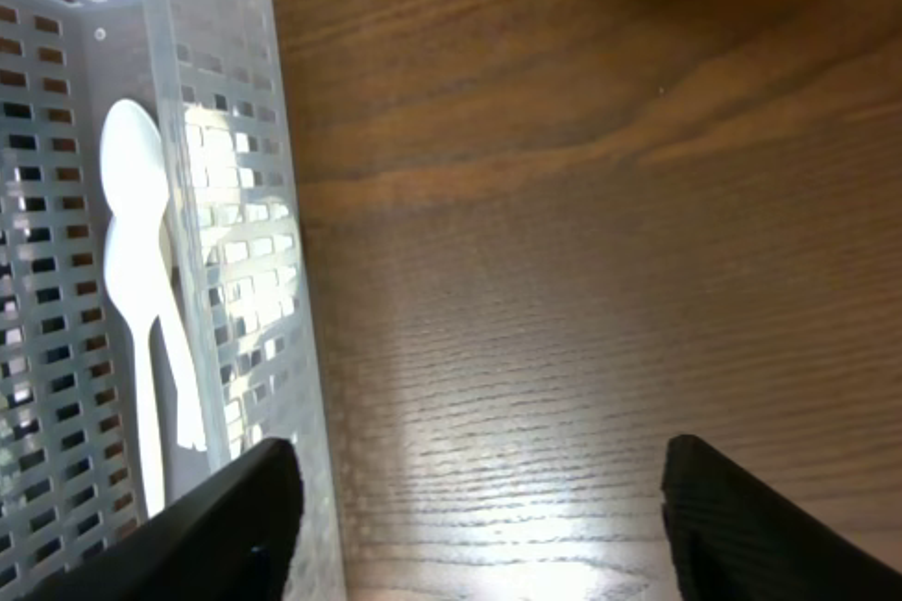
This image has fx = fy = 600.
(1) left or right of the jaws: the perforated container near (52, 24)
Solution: left
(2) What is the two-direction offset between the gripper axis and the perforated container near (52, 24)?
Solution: left 0.202 metres / up 0.058 metres
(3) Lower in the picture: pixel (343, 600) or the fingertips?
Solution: pixel (343, 600)
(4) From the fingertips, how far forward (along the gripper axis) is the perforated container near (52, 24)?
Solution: 0.232 metres
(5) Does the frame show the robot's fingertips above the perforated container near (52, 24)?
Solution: no
